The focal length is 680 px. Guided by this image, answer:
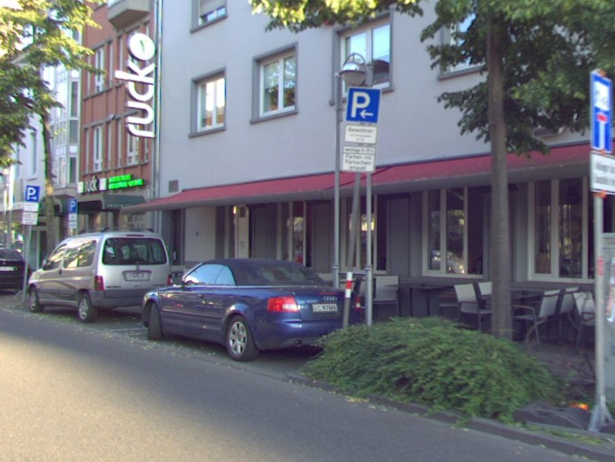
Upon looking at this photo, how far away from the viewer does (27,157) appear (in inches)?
1307

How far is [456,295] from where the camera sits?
10.8m

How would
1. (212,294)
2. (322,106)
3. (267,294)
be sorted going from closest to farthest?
1. (267,294)
2. (212,294)
3. (322,106)

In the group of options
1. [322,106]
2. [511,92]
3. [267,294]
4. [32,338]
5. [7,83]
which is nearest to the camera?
[511,92]

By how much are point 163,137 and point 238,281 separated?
1326cm

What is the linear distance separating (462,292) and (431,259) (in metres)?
1.32

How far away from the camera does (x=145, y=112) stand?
877 inches

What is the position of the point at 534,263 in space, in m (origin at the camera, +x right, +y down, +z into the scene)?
(3.87, 0.55, 11.12)

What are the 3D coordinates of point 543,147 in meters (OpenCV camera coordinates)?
(3.06, -1.06, 8.43)

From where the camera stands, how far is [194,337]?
10.3m

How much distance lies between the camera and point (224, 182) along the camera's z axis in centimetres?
1916

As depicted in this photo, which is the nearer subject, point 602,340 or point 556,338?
point 602,340

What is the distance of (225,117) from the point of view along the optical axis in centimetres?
1921

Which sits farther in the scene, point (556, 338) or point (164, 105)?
point (164, 105)

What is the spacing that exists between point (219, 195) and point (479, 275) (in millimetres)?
7126

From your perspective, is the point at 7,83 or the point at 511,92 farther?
the point at 7,83

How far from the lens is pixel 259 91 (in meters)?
18.2

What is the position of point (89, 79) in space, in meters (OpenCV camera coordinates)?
(-8.18, -5.64, 27.65)

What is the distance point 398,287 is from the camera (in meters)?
13.2

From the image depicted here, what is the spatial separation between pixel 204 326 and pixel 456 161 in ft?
17.0

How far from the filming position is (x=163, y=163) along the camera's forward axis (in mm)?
22154

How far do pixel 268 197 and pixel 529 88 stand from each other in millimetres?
6781

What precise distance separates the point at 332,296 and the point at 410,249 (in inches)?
169
